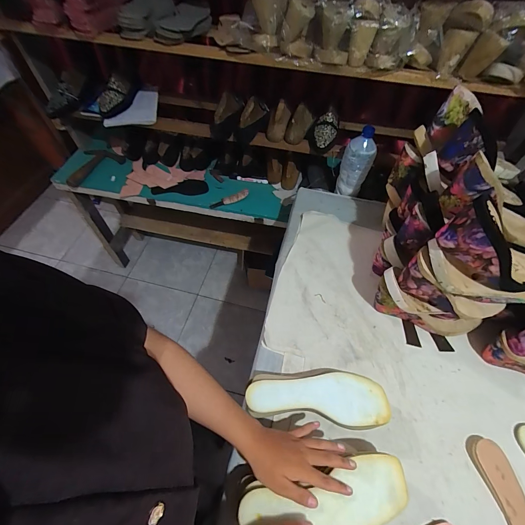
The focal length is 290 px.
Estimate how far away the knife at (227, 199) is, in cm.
104.0
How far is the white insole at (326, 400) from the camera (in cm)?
51.0
